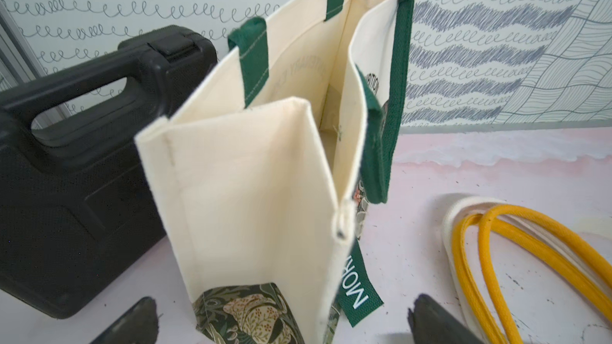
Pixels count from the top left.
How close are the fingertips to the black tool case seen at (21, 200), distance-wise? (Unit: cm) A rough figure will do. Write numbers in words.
Nineteen centimetres.
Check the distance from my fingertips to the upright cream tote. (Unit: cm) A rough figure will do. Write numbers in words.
Five centimetres.
